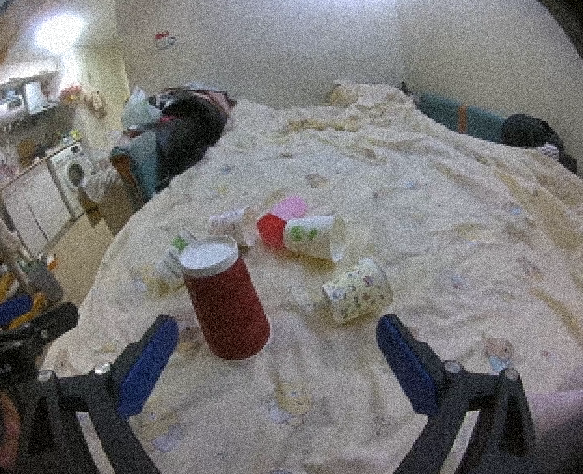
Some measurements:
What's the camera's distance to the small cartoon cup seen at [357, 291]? Approx. 26.2 cm
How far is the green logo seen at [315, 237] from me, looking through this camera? Approx. 34.4 cm
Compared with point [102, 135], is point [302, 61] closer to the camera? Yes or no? Yes
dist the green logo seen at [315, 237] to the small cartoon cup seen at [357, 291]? Approx. 11.0 cm
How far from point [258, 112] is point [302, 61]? Approx. 64.2 cm
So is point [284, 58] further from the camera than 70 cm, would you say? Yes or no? Yes
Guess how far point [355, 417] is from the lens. Approx. 18.1 cm
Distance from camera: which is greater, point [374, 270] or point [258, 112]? Point [258, 112]
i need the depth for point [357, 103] Approx. 117.2 cm
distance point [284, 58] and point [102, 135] Approx. 254.7 cm
